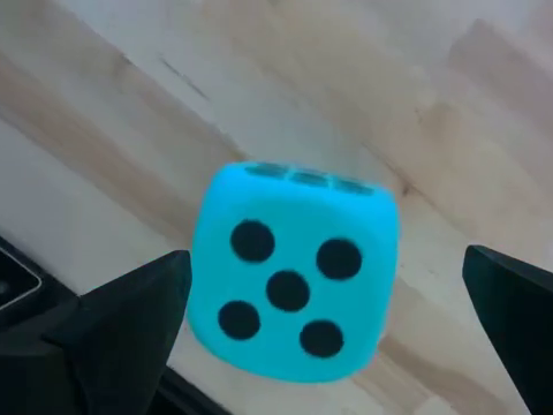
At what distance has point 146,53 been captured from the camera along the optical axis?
218 mm

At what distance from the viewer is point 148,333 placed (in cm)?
8.5

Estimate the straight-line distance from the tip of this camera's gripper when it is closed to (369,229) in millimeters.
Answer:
35

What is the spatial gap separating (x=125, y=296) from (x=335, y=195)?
0.278 feet

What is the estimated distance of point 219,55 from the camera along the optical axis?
212mm

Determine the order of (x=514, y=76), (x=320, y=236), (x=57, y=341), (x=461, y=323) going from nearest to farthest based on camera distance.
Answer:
(x=57, y=341) → (x=320, y=236) → (x=514, y=76) → (x=461, y=323)

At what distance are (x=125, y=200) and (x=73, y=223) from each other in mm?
39

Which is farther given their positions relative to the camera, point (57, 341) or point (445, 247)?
point (445, 247)

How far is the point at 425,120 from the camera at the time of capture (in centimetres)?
20.0

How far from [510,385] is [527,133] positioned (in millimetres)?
150

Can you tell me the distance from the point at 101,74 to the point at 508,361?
23.8cm

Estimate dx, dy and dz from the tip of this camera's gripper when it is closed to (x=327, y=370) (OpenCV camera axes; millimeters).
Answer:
(2, 46, 40)

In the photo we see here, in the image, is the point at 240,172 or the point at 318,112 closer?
the point at 240,172

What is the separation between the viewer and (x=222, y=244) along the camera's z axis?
146mm

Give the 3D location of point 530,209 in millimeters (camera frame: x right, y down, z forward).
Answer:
(140, 1, 199)

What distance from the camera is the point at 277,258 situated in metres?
0.143

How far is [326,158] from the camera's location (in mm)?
212

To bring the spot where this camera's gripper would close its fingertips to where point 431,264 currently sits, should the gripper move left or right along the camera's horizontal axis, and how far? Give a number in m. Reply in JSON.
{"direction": "right", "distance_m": 0.072}

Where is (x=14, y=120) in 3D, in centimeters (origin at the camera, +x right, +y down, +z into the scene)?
(-15.9, -5.3, 23.8)

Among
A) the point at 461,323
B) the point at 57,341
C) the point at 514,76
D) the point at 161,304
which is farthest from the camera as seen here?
the point at 461,323

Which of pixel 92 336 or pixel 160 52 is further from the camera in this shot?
pixel 160 52

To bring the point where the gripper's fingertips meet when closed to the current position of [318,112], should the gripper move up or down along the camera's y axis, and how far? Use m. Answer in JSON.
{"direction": "up", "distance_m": 0.071}

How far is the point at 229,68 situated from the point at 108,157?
9.0cm

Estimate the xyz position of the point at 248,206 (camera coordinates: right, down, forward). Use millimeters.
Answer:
(-10, 0, 144)

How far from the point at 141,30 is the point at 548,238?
0.257m

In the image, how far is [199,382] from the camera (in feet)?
0.822

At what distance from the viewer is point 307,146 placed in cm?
21.3
